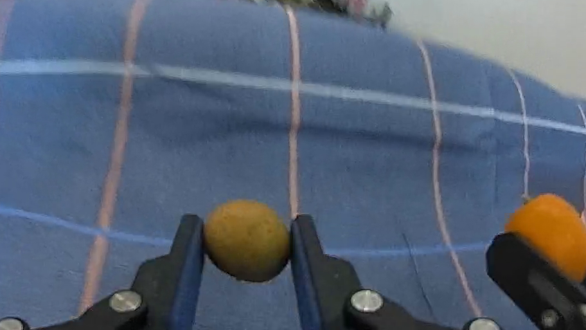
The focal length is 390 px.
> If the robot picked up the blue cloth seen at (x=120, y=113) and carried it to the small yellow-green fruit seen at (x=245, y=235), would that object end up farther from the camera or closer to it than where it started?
Closer.
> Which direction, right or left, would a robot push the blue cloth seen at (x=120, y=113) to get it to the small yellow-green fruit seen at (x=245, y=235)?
Right.
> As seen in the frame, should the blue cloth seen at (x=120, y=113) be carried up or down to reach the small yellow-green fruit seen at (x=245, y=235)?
Down.
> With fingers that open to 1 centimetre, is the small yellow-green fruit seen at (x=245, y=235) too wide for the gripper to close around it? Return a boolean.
True
